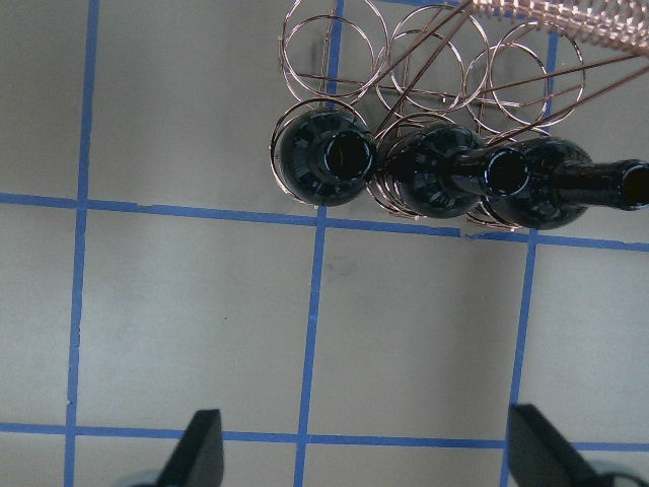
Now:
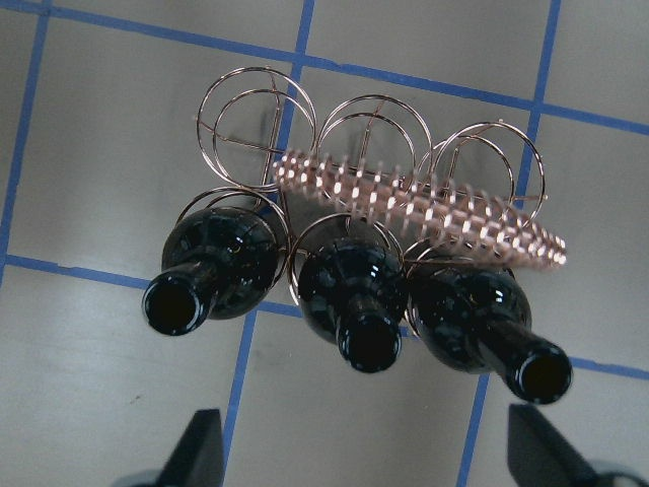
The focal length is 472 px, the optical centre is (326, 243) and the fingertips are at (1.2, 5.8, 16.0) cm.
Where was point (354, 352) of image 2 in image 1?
[494, 180]
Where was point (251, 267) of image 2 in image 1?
[364, 152]
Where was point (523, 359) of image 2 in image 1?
[622, 174]
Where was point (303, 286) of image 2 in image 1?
[401, 173]
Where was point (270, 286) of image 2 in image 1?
[368, 182]
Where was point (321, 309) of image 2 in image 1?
[421, 186]
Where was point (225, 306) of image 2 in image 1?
[336, 192]
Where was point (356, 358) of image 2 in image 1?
[496, 186]
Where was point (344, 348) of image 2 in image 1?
[483, 180]
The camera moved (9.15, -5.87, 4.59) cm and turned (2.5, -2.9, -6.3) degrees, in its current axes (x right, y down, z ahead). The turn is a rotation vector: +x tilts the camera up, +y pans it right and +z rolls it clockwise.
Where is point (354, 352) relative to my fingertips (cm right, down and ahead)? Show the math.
Same point in image 1: (494, 180)
Lens distortion: small
With the camera's turn undone = (494, 180) rotated by (-2.5, 2.9, 6.3) degrees = (526, 220)
Shift in x = 526 − 354 = 172 px
Pixels from centre = 526 − 326 = 200 px
Depth = (focal length × move right − pixels from centre × move ahead) ÷ shift = (472 × 9.15 − 200 × 4.59) ÷ 172 = (4318.8 − 918) ÷ 172 = 3400.8 ÷ 172 = 19.8 cm
Right of the camera = (x − centre x) × depth ÷ focal length = (354 − 326) × 19.8 ÷ 472 = 1.2 cm
Down from the camera = (y − centre y) × depth ÷ focal length = (352 − 243) × 19.8 ÷ 472 = 4.6 cm
Offset = (right, down, depth) − fingertips = (1.2, 4.6, 19.8) − (1.2, 5.8, 16.0) = (0.0, -1.2, 3.8) cm
If I closed now, would that point be between the fingertips? no
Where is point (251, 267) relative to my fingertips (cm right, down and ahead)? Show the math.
Same point in image 1: (364, 152)
Lens distortion: small
With the camera's turn undone = (364, 152) rotated by (-2.5, 2.9, 6.3) degrees = (396, 179)
Shift in x = 396 − 251 = 145 px
Pixels from centre = 396 − 326 = 70 px
Depth = (focal length × move right − pixels from centre × move ahead) ÷ shift = (472 × 9.15 − 70 × 4.59) ÷ 145 = (4318.8 − 321.3) ÷ 145 = 3997.5 ÷ 145 = 27.6 cm
Right of the camera = (x − centre x) × depth ÷ focal length = (251 − 326) × 27.6 ÷ 472 = -4.4 cm
Down from the camera = (y − centre y) × depth ÷ focal length = (267 − 243) × 27.6 ÷ 472 = 1.4 cm
Offset = (right, down, depth) − fingertips = (-4.4, 1.4, 27.6) − (1.2, 5.8, 16.0) = (-5.6, -4.4, 11.6) cm
If I closed now, would that point be between the fingertips? no
